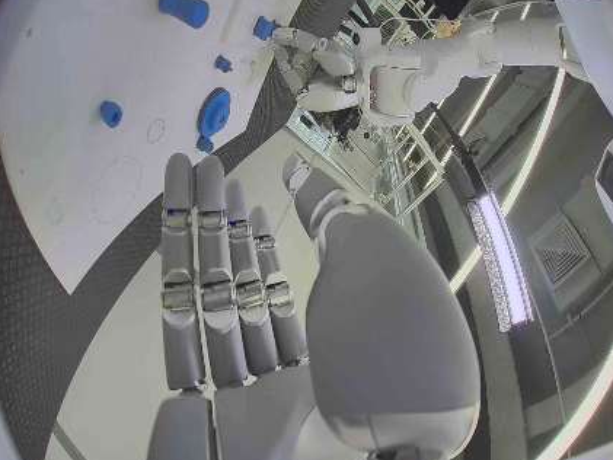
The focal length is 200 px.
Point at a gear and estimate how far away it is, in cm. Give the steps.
Pixel: (216, 111)
Endpoints: (208, 137), (220, 87)
Span in the image = sqrt((220 - 208)**2 + (137 - 87)**2) = 51 px
True span ~ 5.9 cm
Distance from the camera = focal length * true span / span in the image = 200 * 5.9 / 51 = 23.1 cm
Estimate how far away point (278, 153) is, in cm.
130.9
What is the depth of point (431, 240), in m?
2.544
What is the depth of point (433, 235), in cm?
257.7
